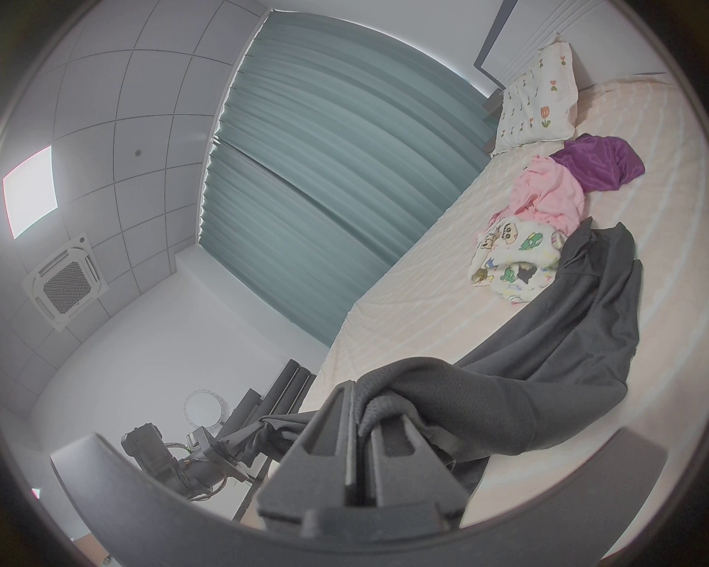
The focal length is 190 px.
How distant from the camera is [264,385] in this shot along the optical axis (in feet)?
7.505

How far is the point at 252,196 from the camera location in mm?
1891

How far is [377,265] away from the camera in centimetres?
189.2

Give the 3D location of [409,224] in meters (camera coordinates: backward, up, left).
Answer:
(-1.600, 0.515, -0.487)

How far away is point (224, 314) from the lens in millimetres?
2472

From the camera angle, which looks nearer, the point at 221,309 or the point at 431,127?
the point at 431,127

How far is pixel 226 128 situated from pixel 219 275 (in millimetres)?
2016

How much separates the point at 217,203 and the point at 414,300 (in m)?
2.699

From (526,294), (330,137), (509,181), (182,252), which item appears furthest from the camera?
(182,252)

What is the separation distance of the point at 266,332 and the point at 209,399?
1174 millimetres

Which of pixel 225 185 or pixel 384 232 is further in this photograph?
pixel 225 185

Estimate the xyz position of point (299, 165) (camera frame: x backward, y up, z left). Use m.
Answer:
(-1.585, 1.112, 0.506)

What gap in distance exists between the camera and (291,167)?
161.5 centimetres

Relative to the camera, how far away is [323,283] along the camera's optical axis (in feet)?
7.355

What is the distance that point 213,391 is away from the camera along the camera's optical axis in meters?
1.891

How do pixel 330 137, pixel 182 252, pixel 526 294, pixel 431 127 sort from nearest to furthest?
pixel 526 294 < pixel 431 127 < pixel 330 137 < pixel 182 252

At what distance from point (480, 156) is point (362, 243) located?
126.7 cm

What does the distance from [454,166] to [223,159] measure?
2.440 meters

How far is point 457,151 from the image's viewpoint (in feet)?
3.862

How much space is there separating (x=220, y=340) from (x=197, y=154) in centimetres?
244.3

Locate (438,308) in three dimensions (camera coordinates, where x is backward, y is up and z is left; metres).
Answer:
(-0.535, -0.072, -0.250)

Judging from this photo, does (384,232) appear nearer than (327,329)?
Yes

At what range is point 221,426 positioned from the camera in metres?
1.694
